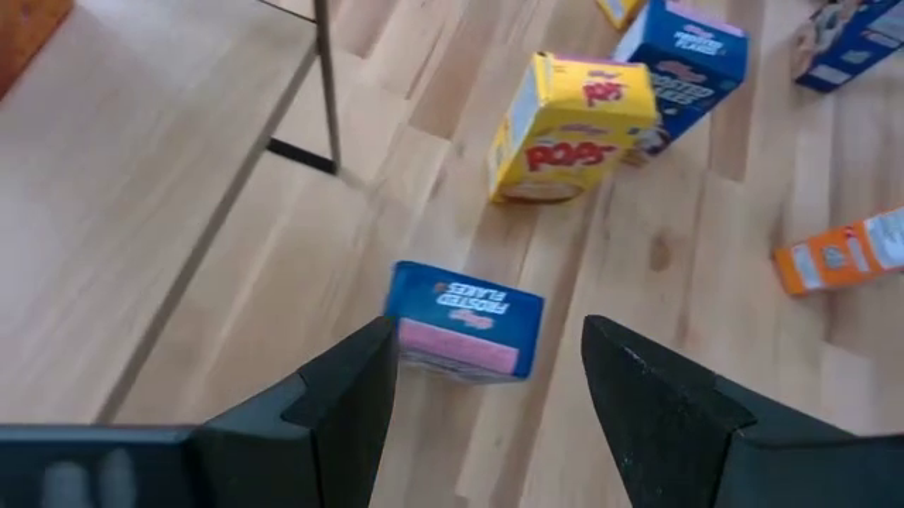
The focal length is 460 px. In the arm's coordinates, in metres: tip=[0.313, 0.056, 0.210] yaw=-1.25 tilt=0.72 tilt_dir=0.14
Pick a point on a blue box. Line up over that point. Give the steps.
Blue box: at (469, 319)
Going straight down, the gripper lands at: (420, 396)
Offset right in the image ≈ 0.011 m
Offset up in the image ≈ 0.026 m
Image right, in the arm's axes = (cos(yaw), sin(yaw)) = (cos(-1.25), sin(-1.25)) = (0.315, -0.949)
Image up, in the arm's axes = (-sin(yaw), cos(yaw)) = (0.949, 0.315)
Move = offset right × image right + offset up × image up = 0.011 × (0.315, -0.949) + 0.026 × (0.949, 0.315) = (0.028, -0.002) m
New position = tip + move = (0.313, 0.056) + (0.028, -0.002) = (0.341, 0.054) m
Length of the move = √(0.028² + (-0.002)²) = 0.028 m
Lined up before the move (within 0.02 m)? 0.028 ≥ 0.02, so no
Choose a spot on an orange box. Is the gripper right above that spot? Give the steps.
Orange box: at (855, 253)
Going straight down, the gripper lands at: (420, 396)
Offset right in the image ≈ 0.311 m
Offset up in the image ≈ 0.100 m
Image right, in the arm's axes = (cos(yaw), sin(yaw)) = (cos(-1.25), sin(-1.25)) = (0.315, -0.949)
Image up, in the arm's axes = (-sin(yaw), cos(yaw)) = (0.949, 0.315)
Move = offset right × image right + offset up × image up = 0.311 × (0.315, -0.949) + 0.100 × (0.949, 0.315) = (0.193, -0.264) m
New position = tip + move = (0.313, 0.056) + (0.193, -0.264) = (0.506, -0.208) m
Length of the move = √(0.193² + (-0.264)²) = 0.327 m
Lined up (within 0.02 m)? 0.327 ≥ 0.02, so no
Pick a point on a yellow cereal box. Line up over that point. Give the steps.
Yellow cereal box: at (582, 110)
Going straight down, the gripper lands at: (420, 396)
Offset right in the image ≈ 0.078 m
Offset up in the image ≈ 0.150 m
Image right, in the arm's axes = (cos(yaw), sin(yaw)) = (cos(-1.25), sin(-1.25)) = (0.315, -0.949)
Image up, in the arm's axes = (-sin(yaw), cos(yaw)) = (0.949, 0.315)
Move = offset right × image right + offset up × image up = 0.078 × (0.315, -0.949) + 0.150 × (0.949, 0.315) = (0.167, -0.027) m
New position = tip + move = (0.313, 0.056) + (0.167, -0.027) = (0.480, 0.029) m
Length of the move = √(0.167² + (-0.027)²) = 0.169 m
Lined up before the move (within 0.02 m)? 0.169 ≥ 0.02, so no
